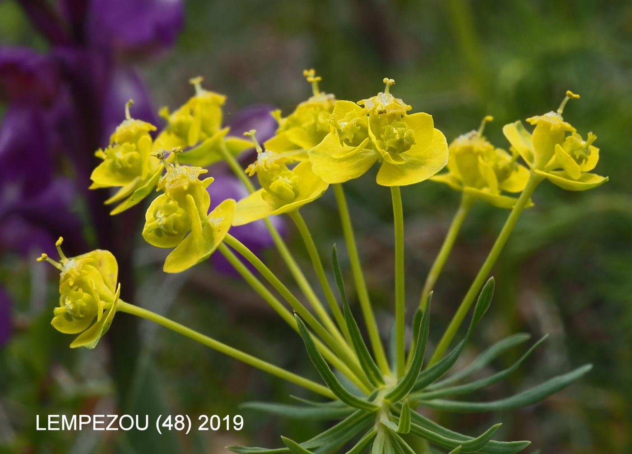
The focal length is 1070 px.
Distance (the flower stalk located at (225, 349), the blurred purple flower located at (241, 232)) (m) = 0.046
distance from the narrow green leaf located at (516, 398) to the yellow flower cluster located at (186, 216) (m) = 0.032
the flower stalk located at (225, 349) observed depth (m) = 0.084
